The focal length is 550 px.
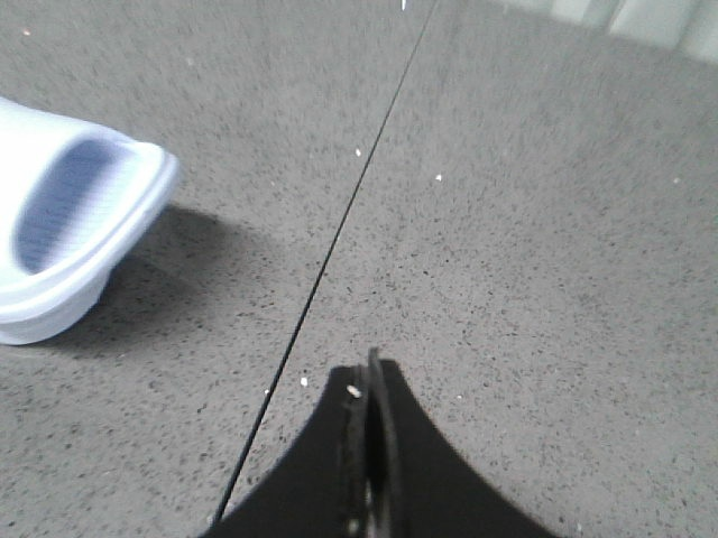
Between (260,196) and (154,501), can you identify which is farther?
(260,196)

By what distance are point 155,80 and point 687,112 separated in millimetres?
430

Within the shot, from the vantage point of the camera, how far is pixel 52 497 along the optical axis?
0.25 m

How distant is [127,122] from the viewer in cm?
39.0

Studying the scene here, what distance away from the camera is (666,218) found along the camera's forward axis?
1.293ft

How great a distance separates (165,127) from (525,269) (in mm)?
265

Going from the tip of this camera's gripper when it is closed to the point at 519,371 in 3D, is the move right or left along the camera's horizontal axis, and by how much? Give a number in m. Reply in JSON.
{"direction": "right", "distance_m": 0.090}

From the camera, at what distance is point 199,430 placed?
275mm

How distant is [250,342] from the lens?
0.996ft

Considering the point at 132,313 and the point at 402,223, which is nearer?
the point at 132,313

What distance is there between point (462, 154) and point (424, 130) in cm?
3.5

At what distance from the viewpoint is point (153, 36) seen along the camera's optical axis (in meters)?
0.45

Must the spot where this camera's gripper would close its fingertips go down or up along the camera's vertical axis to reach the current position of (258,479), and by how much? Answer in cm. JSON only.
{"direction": "down", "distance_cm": 7.5}

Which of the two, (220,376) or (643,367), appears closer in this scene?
(220,376)

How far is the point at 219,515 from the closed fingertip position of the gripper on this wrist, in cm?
17.6

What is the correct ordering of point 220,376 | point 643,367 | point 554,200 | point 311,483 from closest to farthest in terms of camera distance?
point 311,483 < point 220,376 < point 643,367 < point 554,200

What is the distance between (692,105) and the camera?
1.548 ft

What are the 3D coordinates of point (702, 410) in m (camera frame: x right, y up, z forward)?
(0.194, -0.087, 0.312)

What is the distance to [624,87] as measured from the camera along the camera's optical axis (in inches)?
18.73

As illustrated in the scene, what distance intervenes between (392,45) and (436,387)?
305 millimetres

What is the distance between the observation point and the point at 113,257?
0.761ft

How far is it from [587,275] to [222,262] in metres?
0.23

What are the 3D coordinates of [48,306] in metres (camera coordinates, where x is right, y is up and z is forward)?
(-0.128, -0.021, 0.233)

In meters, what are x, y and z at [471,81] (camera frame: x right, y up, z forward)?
(0.096, 0.145, 0.459)

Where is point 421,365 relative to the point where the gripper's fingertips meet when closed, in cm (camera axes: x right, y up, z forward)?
(3.4, -2.9, 19.2)

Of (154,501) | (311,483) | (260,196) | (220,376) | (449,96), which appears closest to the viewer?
(311,483)

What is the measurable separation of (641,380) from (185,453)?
0.824 ft
